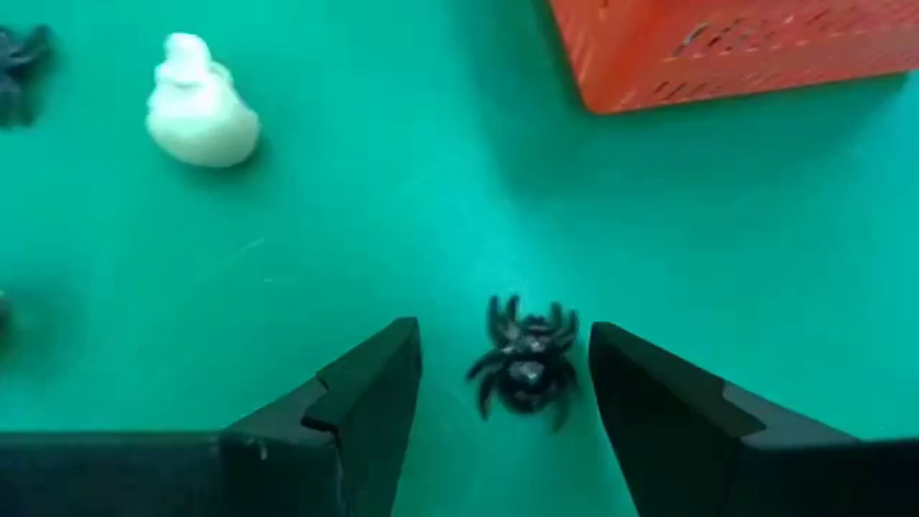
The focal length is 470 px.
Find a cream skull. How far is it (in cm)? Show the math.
Location: (203, 106)
Edges: (155, 140), (230, 79)
Apparent size = √((230 - 155)² + (140 - 79)²) = 97 px
Physical size ≈ 2.3 cm
Distance from the camera = focal length · physical size / apparent size = 470 · 2.3 / 97 = 11.1 cm
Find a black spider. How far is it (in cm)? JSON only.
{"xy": [527, 361], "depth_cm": 11.5}
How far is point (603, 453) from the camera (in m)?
0.11
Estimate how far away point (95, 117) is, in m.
0.12
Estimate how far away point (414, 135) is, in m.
0.13
